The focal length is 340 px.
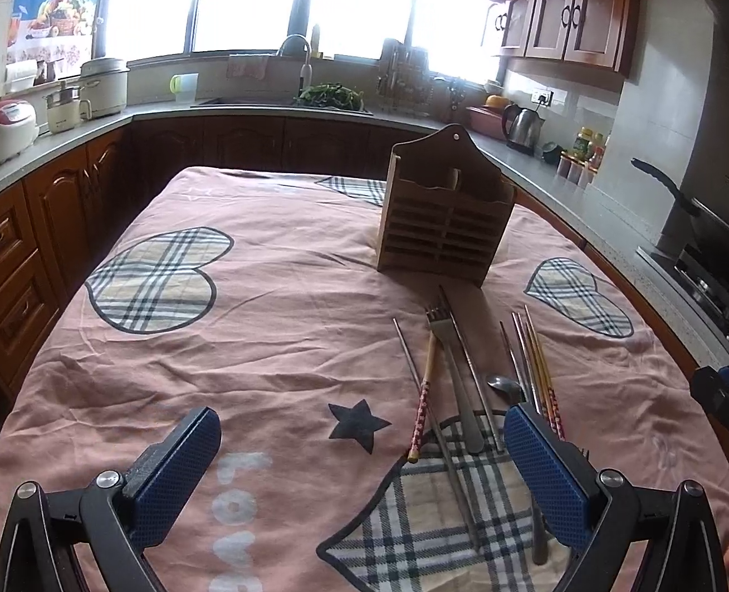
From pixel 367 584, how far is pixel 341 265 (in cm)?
33.1

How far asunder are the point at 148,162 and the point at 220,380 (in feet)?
4.808

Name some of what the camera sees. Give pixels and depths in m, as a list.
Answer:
- fork (441,326): 0.344 m
- spoon (504,384): 0.287 m
- table (264,304): 0.322 m
- slotted wooden utensil holder (444,220): 0.378 m

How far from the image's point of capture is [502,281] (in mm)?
448

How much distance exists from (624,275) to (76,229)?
61.45 inches

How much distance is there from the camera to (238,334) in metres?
0.283

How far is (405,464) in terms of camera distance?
21.7cm

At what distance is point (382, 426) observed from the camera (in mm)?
238

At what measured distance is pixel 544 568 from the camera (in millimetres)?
153

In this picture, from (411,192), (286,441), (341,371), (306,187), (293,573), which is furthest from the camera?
(306,187)

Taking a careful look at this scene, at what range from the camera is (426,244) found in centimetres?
39.9

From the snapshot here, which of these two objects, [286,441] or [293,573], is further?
[286,441]

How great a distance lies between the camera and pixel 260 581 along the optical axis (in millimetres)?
133

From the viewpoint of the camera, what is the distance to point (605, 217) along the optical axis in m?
0.756

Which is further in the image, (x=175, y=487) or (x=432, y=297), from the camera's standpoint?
(x=432, y=297)

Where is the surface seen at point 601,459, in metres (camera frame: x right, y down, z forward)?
(0.215, 0.145, 0.229)

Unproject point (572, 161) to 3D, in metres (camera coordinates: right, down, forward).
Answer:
(0.787, -0.515, 1.056)

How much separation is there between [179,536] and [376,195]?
598mm
